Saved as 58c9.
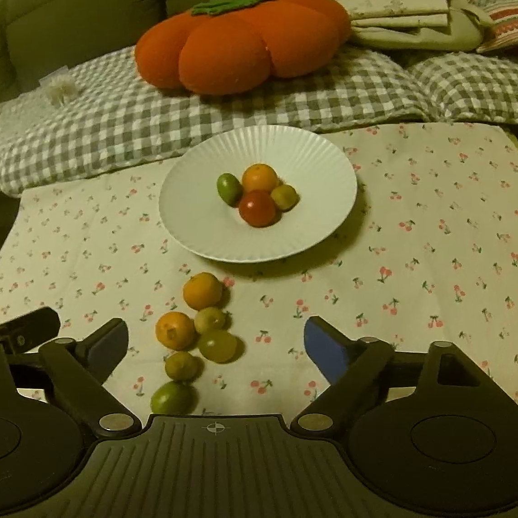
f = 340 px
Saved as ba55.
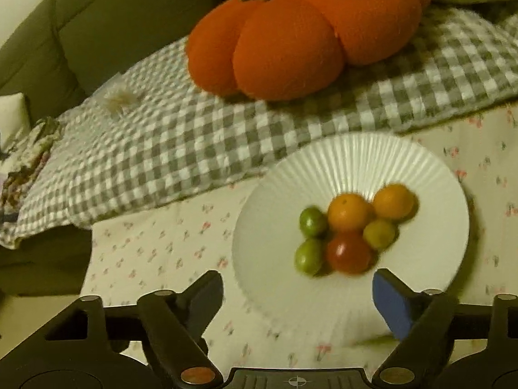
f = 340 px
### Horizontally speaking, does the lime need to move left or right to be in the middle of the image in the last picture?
left

